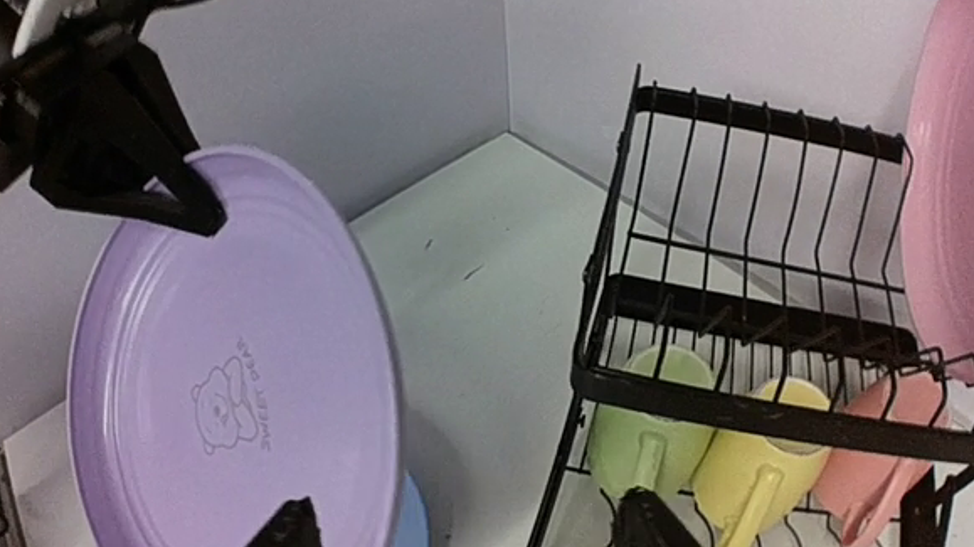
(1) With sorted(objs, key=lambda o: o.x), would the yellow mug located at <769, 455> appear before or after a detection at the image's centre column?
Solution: after
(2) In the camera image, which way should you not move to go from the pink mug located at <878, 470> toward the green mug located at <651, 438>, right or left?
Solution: right
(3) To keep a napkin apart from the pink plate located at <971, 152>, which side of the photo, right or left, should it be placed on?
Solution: left
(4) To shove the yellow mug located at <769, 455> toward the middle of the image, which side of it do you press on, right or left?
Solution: right
